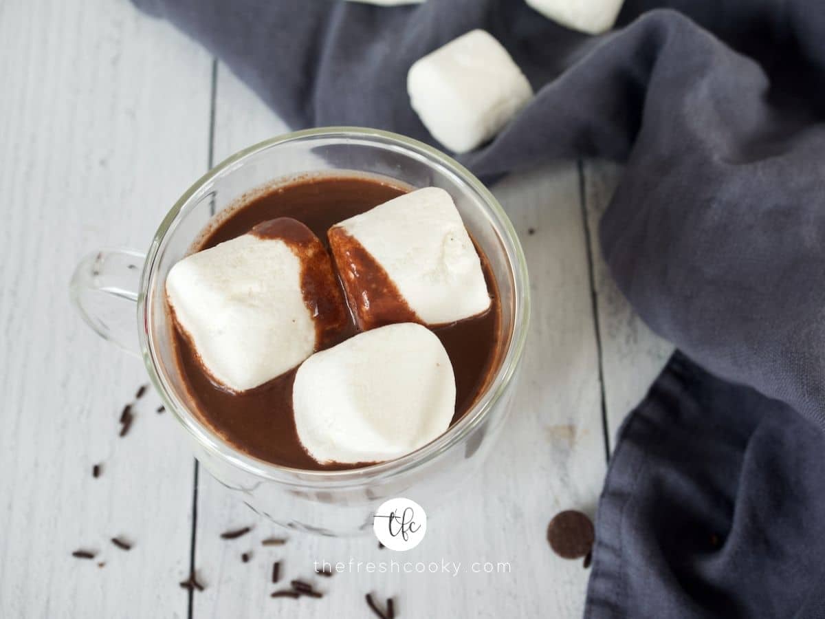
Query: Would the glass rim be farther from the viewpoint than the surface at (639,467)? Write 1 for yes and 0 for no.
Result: 0
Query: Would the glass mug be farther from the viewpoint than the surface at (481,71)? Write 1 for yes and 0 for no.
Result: 0
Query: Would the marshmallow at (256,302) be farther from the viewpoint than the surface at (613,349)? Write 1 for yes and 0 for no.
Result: 0
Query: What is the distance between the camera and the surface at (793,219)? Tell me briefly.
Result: The z-distance from the camera to the surface at (793,219) is 36.0 centimetres.
